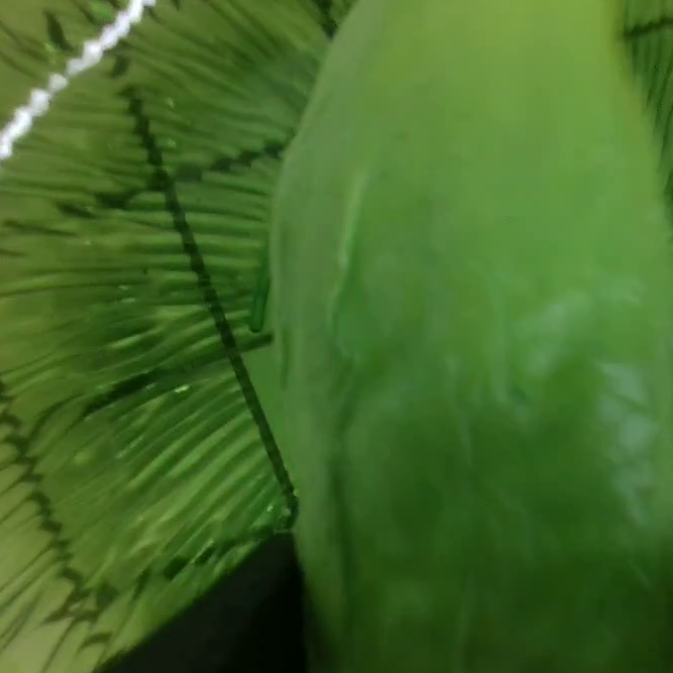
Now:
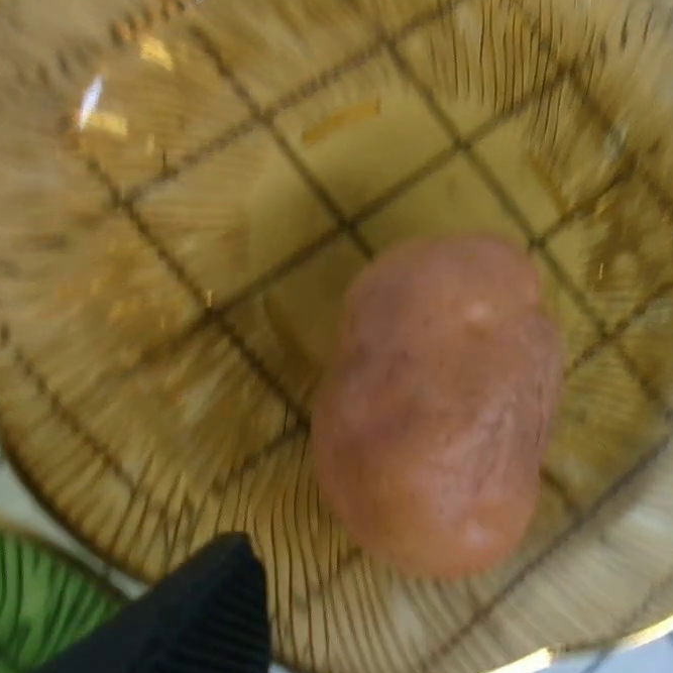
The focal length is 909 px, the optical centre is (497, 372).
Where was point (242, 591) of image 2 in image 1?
on the gripper
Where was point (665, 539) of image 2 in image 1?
out of view
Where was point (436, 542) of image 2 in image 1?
out of view
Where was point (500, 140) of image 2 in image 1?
out of view
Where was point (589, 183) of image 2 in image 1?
out of view
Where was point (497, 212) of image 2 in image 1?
out of view
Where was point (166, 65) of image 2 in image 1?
out of view
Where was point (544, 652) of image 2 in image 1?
out of view
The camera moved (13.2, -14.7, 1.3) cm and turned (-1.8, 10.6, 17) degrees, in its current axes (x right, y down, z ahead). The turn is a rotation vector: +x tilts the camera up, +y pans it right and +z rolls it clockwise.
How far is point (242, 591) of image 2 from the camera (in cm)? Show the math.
Match in image 1: it moves with the camera, so can't triangulate
Estimated depth ≈ 10.4 cm
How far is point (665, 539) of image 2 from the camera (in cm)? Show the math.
Match in image 1: out of view, so can't triangulate
Estimated depth ≈ 27.5 cm
